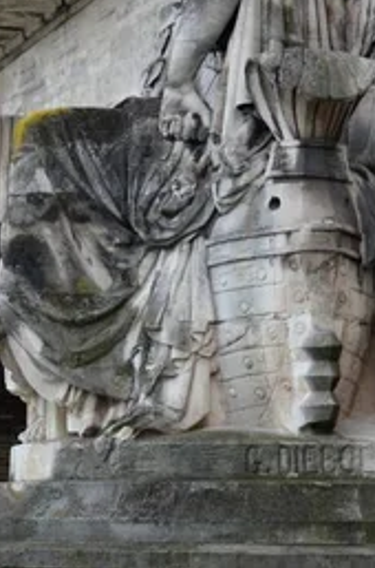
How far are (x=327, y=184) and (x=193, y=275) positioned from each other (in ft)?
2.44

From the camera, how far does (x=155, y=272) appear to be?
10771mm

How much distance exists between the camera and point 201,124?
10781 mm

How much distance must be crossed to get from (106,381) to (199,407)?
513 millimetres

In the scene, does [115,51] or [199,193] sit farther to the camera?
[115,51]

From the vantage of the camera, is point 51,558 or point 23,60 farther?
point 23,60

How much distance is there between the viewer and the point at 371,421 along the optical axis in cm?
1035

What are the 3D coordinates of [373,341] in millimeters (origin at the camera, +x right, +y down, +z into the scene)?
(755, 233, 10437)

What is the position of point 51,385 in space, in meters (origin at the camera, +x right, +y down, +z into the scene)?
(-0.57, 0.43, 10.91)

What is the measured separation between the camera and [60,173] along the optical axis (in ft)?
36.9

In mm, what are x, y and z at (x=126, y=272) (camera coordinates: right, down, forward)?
(-257, -47, 10930)

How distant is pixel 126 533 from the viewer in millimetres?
9953

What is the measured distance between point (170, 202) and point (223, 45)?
0.69 meters

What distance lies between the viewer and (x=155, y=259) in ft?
35.5

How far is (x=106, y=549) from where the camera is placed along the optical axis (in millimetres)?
9776

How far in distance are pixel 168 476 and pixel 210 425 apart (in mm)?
468

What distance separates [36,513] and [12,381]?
0.83 metres

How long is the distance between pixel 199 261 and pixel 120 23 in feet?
17.1

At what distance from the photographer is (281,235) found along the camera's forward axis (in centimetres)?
1019

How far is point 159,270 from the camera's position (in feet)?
35.3

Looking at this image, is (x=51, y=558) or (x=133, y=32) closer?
(x=51, y=558)
